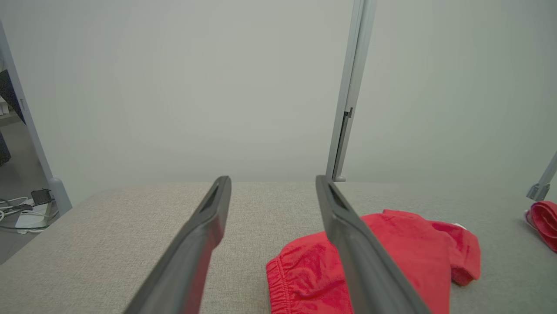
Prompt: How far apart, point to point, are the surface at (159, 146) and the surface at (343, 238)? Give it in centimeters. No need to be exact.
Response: 76 centimeters.

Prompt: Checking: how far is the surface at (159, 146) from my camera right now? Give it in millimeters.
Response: 700 millimeters.

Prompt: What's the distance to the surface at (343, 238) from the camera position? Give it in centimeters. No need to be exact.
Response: 7 centimeters.

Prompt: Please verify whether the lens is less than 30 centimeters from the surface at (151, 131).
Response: No.

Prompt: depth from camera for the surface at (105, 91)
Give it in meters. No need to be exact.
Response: 0.61 meters.

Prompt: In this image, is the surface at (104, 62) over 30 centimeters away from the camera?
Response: Yes.

